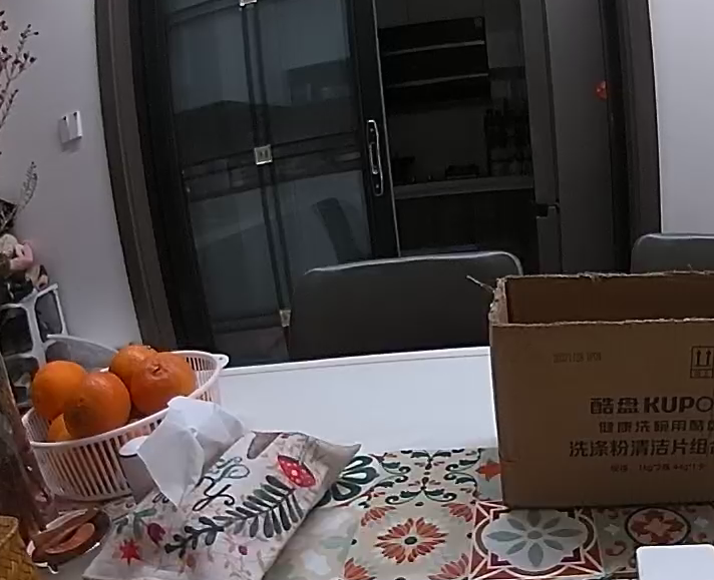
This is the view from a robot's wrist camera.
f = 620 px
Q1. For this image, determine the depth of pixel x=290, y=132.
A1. 1.77 m

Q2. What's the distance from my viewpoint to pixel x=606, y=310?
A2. 0.50 m

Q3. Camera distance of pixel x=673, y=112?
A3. 1.40 m

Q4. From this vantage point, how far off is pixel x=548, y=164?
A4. 1.74 m

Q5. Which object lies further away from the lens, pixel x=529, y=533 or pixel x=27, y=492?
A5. Pixel x=27, y=492

